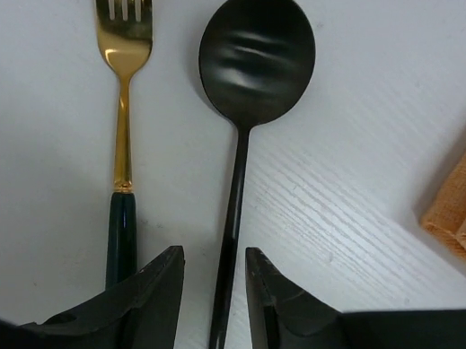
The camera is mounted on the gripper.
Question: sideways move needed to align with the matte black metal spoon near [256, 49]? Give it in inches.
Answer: 0.6 inches to the right

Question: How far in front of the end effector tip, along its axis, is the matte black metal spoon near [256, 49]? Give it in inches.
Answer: about 2.4 inches

